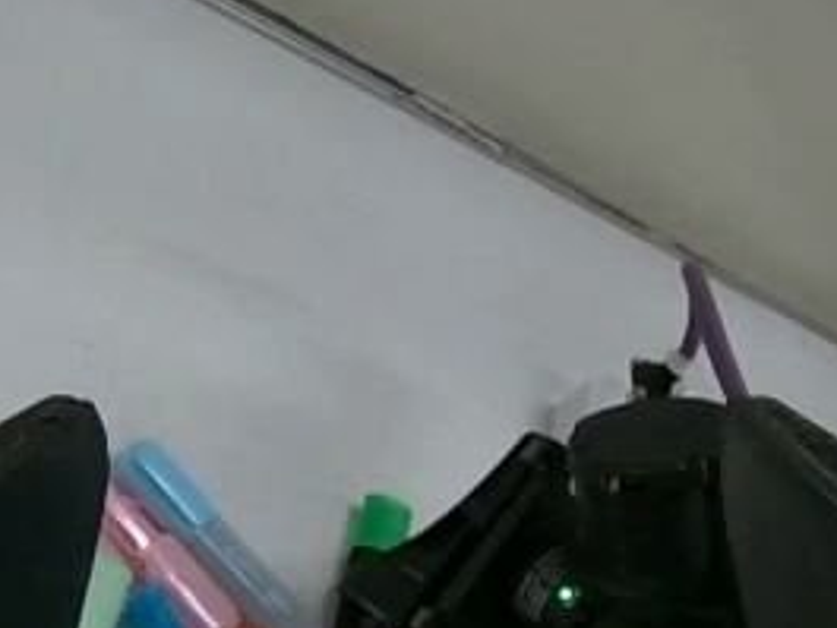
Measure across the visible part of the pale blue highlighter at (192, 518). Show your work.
Physical size ~ 10.0 cm
Opposite edges: (123, 450), (291, 617)
Apparent size = sqrt((291 - 123)**2 + (617 - 450)**2) = 237 px
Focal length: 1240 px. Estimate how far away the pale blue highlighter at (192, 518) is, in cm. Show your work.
Distance = focal length * physical size / apparent size = 1240 * 10.0 / 237 = 52.3 cm
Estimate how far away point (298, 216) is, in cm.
68.5
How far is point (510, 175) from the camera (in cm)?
85.2
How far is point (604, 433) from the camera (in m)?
0.401
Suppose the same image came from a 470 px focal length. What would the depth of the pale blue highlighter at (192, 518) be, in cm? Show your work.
Distance = focal length * physical size / apparent size = 470 * 10.0 / 237 = 19.8 cm
